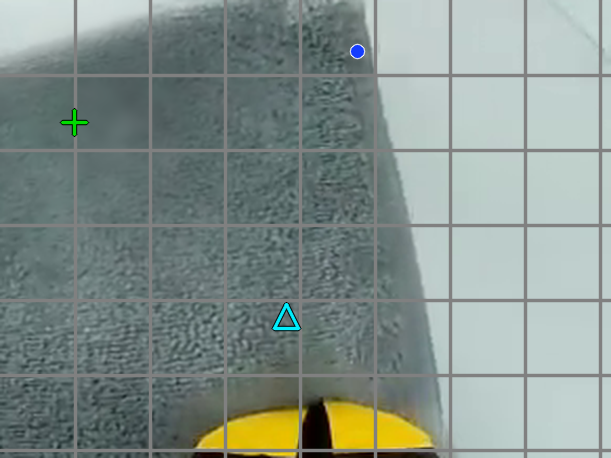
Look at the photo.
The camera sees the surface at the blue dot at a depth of 12.6 centimeters.
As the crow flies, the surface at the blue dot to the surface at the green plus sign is 8.9 centimeters.
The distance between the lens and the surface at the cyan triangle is 11.4 centimeters.
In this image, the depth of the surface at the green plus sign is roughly 11.8 centimeters.
